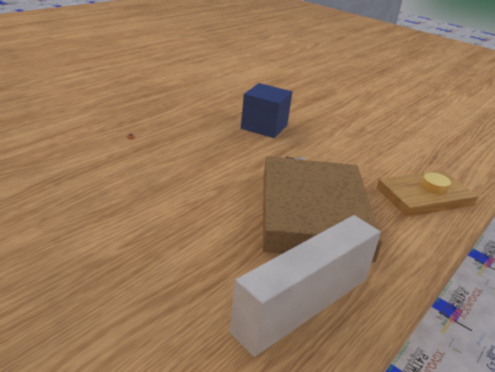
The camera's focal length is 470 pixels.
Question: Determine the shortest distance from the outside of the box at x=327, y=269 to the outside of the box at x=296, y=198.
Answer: 0.5 centimetres

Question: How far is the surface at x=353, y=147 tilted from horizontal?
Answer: 0 degrees

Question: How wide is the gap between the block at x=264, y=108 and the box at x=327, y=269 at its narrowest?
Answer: 27.3 centimetres

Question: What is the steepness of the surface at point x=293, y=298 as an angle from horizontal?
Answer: 90 degrees

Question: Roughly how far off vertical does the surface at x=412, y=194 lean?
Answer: 90 degrees

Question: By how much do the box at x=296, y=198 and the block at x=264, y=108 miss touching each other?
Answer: 10.9 centimetres

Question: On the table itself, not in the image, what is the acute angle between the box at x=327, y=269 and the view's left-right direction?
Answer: 41 degrees

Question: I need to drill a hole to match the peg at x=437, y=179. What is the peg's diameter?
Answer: 3.2 centimetres

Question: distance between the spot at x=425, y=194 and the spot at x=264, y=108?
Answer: 25.3 centimetres

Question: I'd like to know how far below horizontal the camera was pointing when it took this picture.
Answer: 32 degrees

